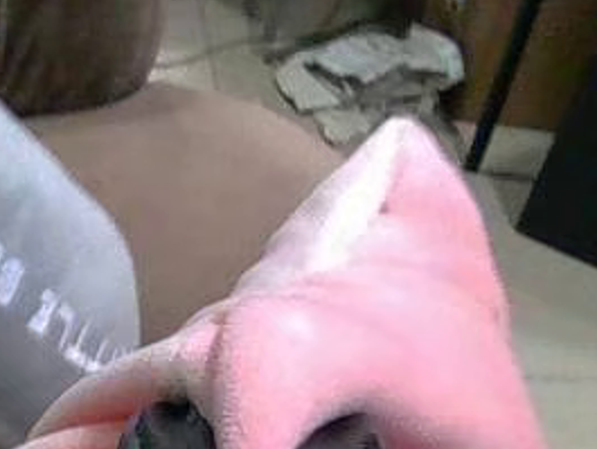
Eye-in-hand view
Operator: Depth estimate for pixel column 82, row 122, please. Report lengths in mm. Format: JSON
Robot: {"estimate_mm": 848}
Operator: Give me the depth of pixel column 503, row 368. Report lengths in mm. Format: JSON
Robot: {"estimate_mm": 135}
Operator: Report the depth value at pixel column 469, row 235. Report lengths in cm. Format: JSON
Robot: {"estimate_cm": 19.4}
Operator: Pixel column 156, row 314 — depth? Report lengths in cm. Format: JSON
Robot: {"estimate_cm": 61.4}
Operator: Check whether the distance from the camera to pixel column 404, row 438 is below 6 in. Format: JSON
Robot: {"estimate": true}
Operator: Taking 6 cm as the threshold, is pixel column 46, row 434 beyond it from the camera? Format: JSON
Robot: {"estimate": true}
